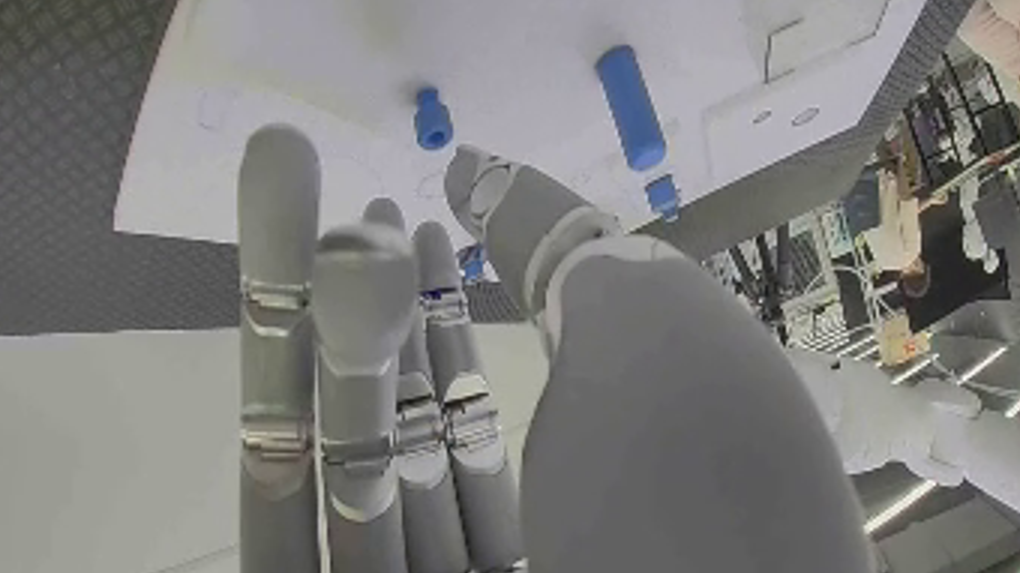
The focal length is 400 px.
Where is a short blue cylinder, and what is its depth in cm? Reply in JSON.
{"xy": [622, 79], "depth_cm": 14.1}
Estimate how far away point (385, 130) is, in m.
0.15
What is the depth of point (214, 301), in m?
0.24
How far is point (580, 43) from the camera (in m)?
0.14
